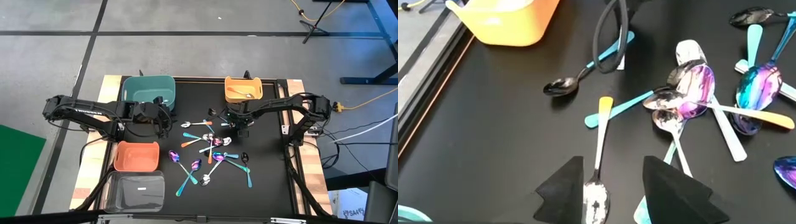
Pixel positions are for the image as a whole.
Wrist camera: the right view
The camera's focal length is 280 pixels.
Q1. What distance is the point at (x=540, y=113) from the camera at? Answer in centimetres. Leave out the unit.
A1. 36.9

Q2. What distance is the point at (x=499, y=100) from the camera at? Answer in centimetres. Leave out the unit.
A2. 39.0

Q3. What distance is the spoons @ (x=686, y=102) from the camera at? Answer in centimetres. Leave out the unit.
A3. 33.2

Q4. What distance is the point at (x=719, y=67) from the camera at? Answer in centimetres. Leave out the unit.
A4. 37.5

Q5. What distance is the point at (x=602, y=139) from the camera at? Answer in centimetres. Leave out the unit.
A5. 33.2

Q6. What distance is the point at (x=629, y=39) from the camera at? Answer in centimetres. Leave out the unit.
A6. 42.4

